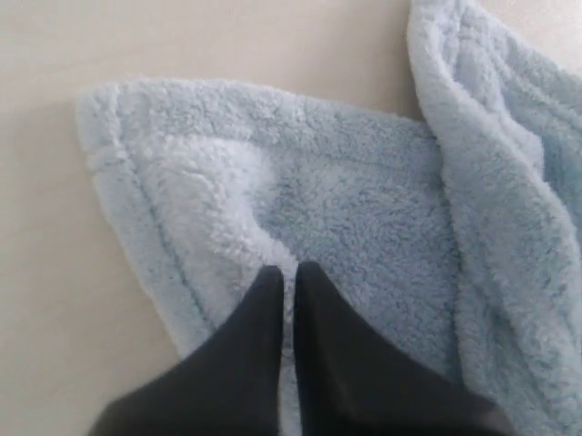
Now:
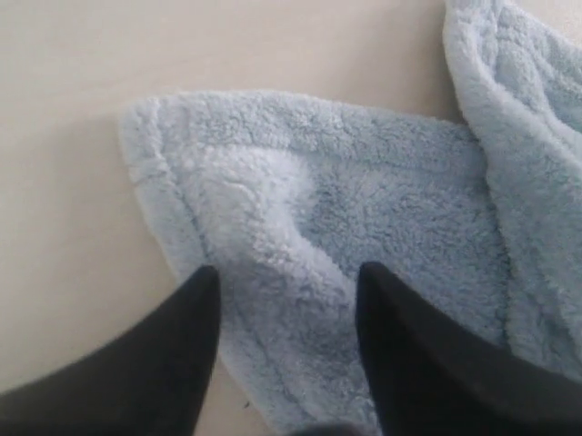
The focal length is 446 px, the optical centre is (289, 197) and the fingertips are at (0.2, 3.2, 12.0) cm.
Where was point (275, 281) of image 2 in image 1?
[231, 271]
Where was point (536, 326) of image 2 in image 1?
[482, 317]
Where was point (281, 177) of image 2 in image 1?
[242, 168]
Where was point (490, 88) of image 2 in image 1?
[448, 86]
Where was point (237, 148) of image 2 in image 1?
[198, 138]
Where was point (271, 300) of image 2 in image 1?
[227, 289]
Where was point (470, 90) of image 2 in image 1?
[430, 88]
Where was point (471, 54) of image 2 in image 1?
[433, 52]
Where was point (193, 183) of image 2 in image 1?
[152, 172]
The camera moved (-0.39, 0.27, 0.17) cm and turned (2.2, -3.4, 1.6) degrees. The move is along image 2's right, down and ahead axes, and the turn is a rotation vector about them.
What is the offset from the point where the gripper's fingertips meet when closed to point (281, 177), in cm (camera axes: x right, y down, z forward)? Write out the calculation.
In image 1: (242, 168)
Lens distortion: small
With the camera's turn undone = (242, 168) rotated by (-2.2, 3.4, -1.6) degrees = (268, 186)
Shift in x = 268 - 281 = -13 px
Pixels from centre = 268 - 289 = -21 px
Depth = (focal length * move right - pixels from centre * move ahead) / shift = (446 * (-0.39) - (-21) * 0.17) / (-13) = (-173.94 - (-3.57)) / (-13) = -170.37 / (-13) = 13.1 cm
Right of the camera = (x - centre x) * depth / focal length = (281 - 289) * 13.1 / 446 = -0.2 cm
Down from the camera = (y - centre y) * depth / focal length = (177 - 197) * 13.1 / 446 = -0.6 cm
From the fingertips = (right, down, depth) - fingertips = (-0.2, -0.6, 13.1) - (0.2, 3.2, 12.0) = (-0.4, -3.8, 1.1) cm
If I closed now, would that point be between the fingertips? no
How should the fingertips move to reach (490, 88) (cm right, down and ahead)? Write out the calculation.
In image 1: (448, 86)
Lens distortion: small, but the point shifts too little to triangulate reliably
Depth by eye ~ 14.1 cm
Right of the camera = (x - centre x) * depth / focal length = (490 - 289) * 14.1 / 446 = 6.4 cm
Down from the camera = (y - centre y) * depth / focal length = (88 - 197) * 14.1 / 446 = -3.4 cm
From the fingertips = (right, down, depth) - fingertips = (6.4, -3.4, 14.1) - (0.2, 3.2, 12.0) = (6.2, -6.6, 2.1) cm
If I closed now, would that point be between the fingertips? no
